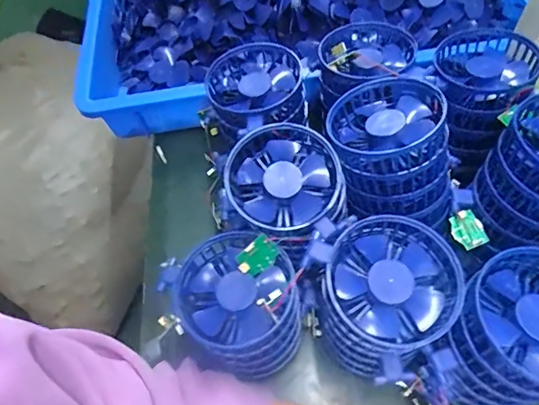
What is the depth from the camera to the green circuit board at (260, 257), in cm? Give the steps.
Opposite edges: (241, 272), (274, 242)
Actual span across the line of sight ≈ 3.4 cm
Apparent span = sqrt((274 - 241)^2 + (272 - 242)^2) = 45 px
Focal length ≈ 430 px
Distance = focal length * actual span / apparent span = 430 * 3.4 / 45 = 32.5 cm
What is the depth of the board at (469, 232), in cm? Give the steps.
Opposite edges: (458, 211), (476, 248)
Actual span across the line of sight ≈ 3.4 cm
Apparent span = sqrt((476 - 458)^2 + (248 - 211)^2) = 41 px
Distance = focal length * actual span / apparent span = 430 * 3.4 / 41 = 35.7 cm
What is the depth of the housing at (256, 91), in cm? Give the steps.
Opposite edges: (205, 87), (304, 87)
Actual span across the line of sight ≈ 9.5 cm
Apparent span = 304 - 205 = 99 px
Distance = focal length * actual span / apparent span = 430 * 9.5 / 99 = 41.3 cm
